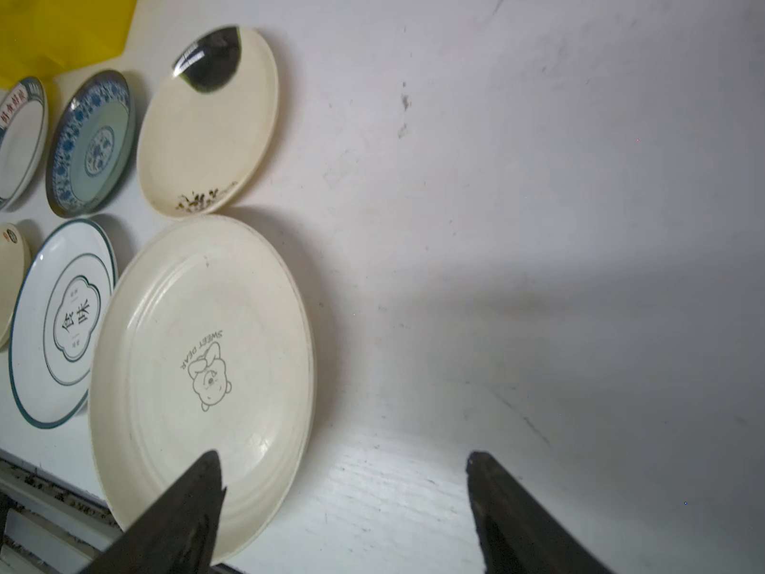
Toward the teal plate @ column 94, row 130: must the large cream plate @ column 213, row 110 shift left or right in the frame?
Left
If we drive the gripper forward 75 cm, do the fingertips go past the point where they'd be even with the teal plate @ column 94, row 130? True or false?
True
